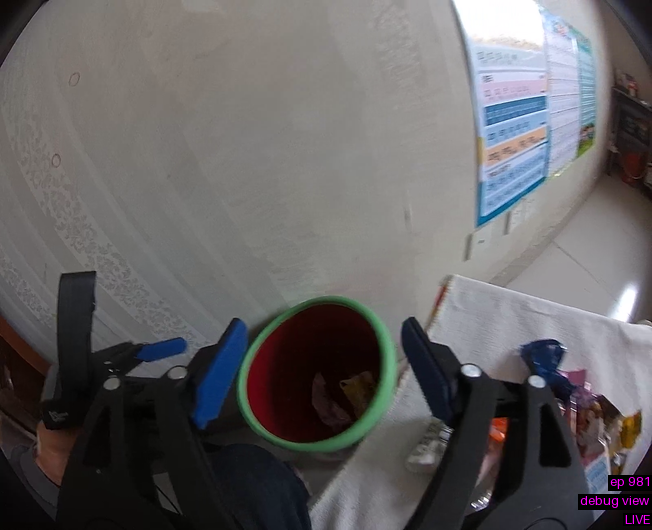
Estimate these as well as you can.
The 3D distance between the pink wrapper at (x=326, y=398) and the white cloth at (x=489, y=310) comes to 363 mm.
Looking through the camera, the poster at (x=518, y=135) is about 401 mm away.
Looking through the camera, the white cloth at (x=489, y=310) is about 320 mm away.
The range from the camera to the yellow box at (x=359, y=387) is 459 mm.
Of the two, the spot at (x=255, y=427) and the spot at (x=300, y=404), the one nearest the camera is the spot at (x=255, y=427).
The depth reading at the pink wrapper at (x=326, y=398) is 469 mm.
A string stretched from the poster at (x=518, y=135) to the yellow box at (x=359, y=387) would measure 671 mm.
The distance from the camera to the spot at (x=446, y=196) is 428 mm.
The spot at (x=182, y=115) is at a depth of 223 mm.
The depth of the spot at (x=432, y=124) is 333 mm.
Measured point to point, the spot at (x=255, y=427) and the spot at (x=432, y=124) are 520 mm apart.
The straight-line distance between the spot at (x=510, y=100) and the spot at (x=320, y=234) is 500 mm.
